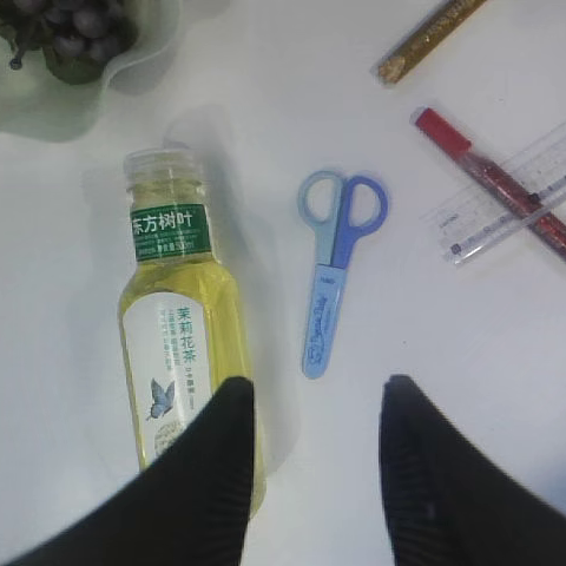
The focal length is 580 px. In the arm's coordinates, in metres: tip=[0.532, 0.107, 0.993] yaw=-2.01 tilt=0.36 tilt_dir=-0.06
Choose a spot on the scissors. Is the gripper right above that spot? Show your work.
Scissors: at (337, 236)
Spot straight below the gripper: (363, 306)
Gap right in the picture: about -0.015 m
Gap up in the picture: about 0.042 m
Picture right, in the arm's axes = (cos(yaw), sin(yaw)) = (cos(-2.01), sin(-2.01)) = (-0.425, -0.905)
Picture up, in the arm's axes = (-sin(yaw), cos(yaw)) = (0.905, -0.425)
Move = gap right * picture right + gap up * picture up = -0.015 * (-0.425, -0.905) + 0.042 * (0.905, -0.425) = (0.044, -0.004) m
Goal = tip + move = (0.532, 0.107) + (0.044, -0.004) = (0.576, 0.103) m
Distance to move = sqrt(0.044^2 + (-0.004)^2) = 0.044 m
Lined up (within 0.02 m)? 0.044 >= 0.02, so no
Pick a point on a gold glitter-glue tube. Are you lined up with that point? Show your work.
Gold glitter-glue tube: at (442, 22)
Spot straight below the gripper: (363, 306)
Gap right in the picture: about 0.042 m
Gap up in the picture: about 0.162 m
Picture right, in the arm's axes = (cos(yaw), sin(yaw)) = (cos(-2.01), sin(-2.01)) = (-0.425, -0.905)
Picture up, in the arm's axes = (-sin(yaw), cos(yaw)) = (0.905, -0.425)
Move = gap right * picture right + gap up * picture up = 0.042 * (-0.425, -0.905) + 0.162 * (0.905, -0.425) = (0.129, -0.107) m
Goal = tip + move = (0.532, 0.107) + (0.129, -0.107) = (0.661, 0.000) m
Distance to move = sqrt(0.129^2 + (-0.107)^2) = 0.168 m
Lined up (within 0.02 m)? 0.168 >= 0.02, so no
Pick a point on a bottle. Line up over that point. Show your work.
Bottle: at (181, 321)
Spot straight below the gripper: (363, 306)
Gap right in the picture: about -0.091 m
Gap up in the picture: about -0.004 m
Picture right, in the arm's axes = (cos(yaw), sin(yaw)) = (cos(-2.01), sin(-2.01)) = (-0.425, -0.905)
Picture up, in the arm's axes = (-sin(yaw), cos(yaw)) = (0.905, -0.425)
Move = gap right * picture right + gap up * picture up = -0.091 * (-0.425, -0.905) + (-0.004) * (0.905, -0.425) = (0.035, 0.084) m
Goal = tip + move = (0.532, 0.107) + (0.035, 0.084) = (0.567, 0.191) m
Distance to move = sqrt(0.035^2 + 0.084^2) = 0.091 m
Lined up already (within 0.02 m)? 0.091 >= 0.02, so no
